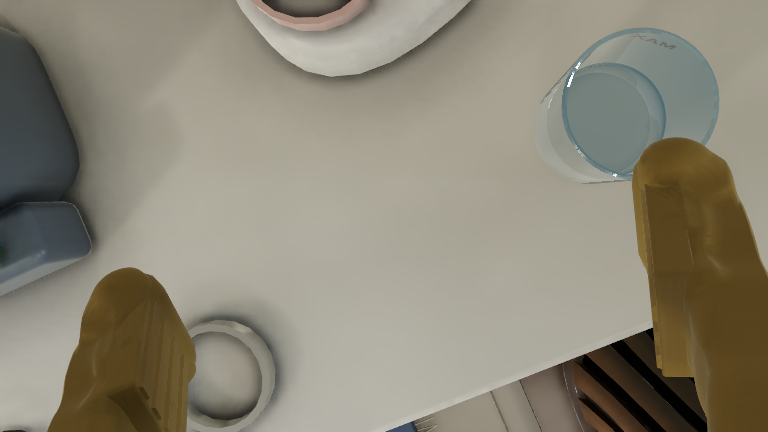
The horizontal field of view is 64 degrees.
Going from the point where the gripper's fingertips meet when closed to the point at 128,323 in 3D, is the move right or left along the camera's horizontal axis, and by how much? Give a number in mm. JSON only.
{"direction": "left", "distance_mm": 53}

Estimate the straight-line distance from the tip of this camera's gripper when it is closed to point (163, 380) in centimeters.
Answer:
5.3

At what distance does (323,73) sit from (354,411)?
0.192m

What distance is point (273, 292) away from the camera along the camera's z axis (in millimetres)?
356

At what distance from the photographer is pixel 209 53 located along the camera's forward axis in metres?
0.355

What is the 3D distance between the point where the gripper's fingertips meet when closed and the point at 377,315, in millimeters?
219

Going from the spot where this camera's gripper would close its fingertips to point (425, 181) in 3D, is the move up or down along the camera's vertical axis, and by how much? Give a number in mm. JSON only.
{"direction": "up", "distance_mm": 29}

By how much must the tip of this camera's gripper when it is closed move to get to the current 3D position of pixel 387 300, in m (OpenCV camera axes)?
(0.000, 0.038, 0.212)

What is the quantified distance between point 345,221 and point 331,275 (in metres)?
0.032

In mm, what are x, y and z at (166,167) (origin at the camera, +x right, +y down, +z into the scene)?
(-128, -29, 361)

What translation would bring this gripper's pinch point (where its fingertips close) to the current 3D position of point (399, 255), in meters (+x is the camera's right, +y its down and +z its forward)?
(0.006, 0.013, 0.211)

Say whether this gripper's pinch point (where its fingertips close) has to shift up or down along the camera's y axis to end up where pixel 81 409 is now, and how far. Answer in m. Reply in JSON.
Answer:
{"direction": "down", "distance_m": 0.022}

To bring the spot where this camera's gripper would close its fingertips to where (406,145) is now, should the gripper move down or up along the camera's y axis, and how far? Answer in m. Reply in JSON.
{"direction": "up", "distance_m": 0.049}

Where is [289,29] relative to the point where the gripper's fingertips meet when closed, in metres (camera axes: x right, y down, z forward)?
(-0.049, -0.101, 0.165)

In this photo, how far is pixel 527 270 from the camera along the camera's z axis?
0.338 m

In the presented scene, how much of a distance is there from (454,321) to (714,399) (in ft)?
0.898

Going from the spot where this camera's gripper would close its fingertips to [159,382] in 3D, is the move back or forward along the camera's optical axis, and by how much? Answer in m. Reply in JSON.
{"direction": "back", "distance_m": 0.022}

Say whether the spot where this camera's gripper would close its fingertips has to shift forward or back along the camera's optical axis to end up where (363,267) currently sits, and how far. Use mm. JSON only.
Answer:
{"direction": "forward", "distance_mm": 213}

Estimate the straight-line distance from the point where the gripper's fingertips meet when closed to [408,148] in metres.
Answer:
0.214

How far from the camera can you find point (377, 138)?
345mm
